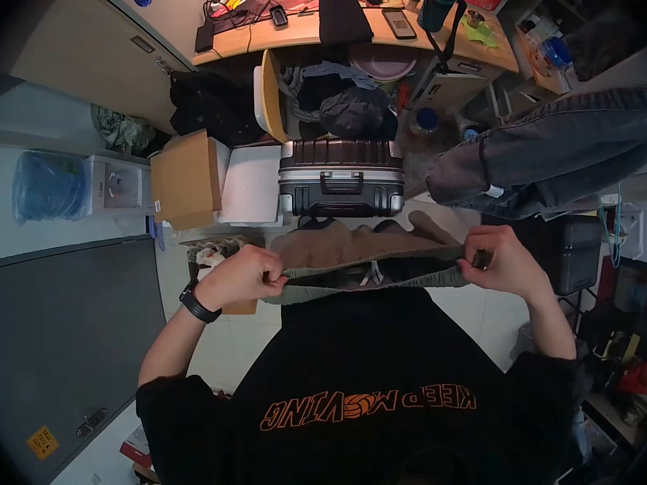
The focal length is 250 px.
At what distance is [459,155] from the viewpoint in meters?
0.512

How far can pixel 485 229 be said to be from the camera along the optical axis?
27.6 cm

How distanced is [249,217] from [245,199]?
0.091 meters

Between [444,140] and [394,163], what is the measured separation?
0.744 metres

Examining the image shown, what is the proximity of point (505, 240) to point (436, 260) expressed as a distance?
0.596 feet

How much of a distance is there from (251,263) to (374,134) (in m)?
0.737

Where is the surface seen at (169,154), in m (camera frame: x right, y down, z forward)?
(-0.700, -0.396, 0.921)

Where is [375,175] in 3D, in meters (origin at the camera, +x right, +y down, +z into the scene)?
(0.165, -0.212, 0.760)

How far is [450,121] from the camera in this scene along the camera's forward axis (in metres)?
1.176

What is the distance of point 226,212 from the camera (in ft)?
3.723

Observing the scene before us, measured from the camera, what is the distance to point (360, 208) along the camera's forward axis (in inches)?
30.86

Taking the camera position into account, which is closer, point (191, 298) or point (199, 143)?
point (191, 298)

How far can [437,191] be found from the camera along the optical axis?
25.65 inches

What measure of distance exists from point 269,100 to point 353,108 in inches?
11.42

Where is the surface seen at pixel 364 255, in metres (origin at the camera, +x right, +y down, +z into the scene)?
(0.074, 0.024, 0.446)

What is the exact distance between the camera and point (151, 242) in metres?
1.526

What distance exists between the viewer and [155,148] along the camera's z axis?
1.325 m

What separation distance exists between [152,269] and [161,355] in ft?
5.417

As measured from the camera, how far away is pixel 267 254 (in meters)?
0.347
